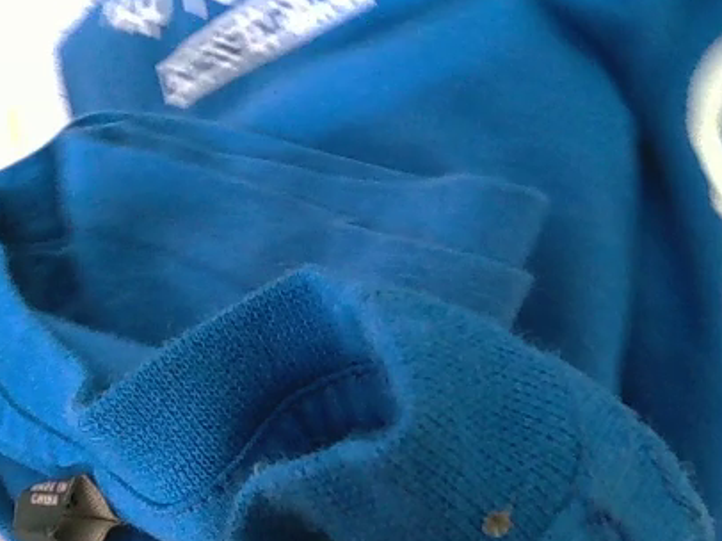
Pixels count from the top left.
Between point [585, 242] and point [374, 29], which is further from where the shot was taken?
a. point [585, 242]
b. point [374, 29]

b

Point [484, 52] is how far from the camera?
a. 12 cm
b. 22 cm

a

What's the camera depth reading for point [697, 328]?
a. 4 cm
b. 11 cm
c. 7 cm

b

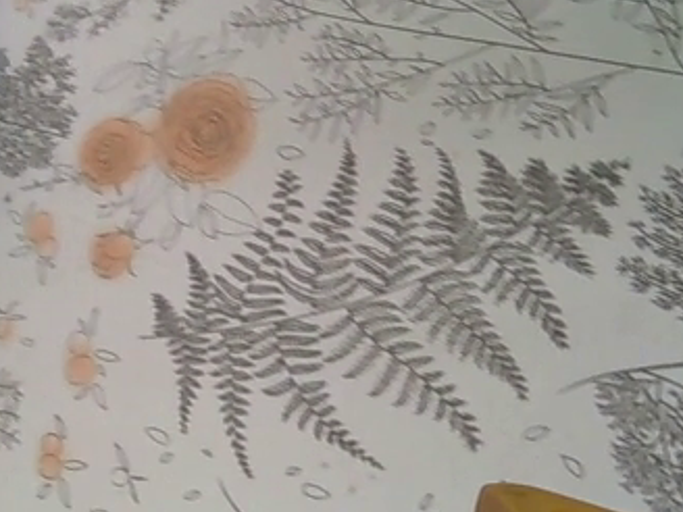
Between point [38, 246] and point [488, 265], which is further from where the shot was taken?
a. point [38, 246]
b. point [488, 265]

a

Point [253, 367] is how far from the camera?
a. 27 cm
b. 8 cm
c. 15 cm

a

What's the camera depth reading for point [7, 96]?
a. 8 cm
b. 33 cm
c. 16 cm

b

